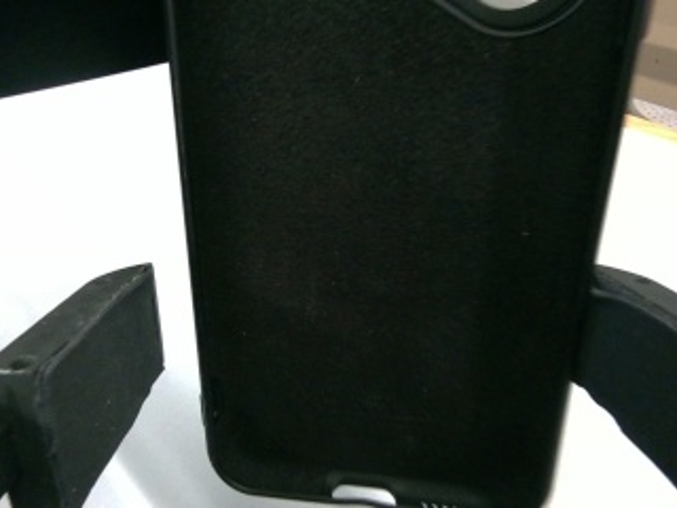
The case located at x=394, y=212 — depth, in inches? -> approximately 3.0 in
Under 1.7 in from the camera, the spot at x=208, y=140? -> no
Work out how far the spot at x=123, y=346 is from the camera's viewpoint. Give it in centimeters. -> approximately 7.8 cm
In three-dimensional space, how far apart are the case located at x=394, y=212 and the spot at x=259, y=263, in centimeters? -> approximately 2.4 cm
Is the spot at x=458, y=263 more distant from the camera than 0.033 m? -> yes
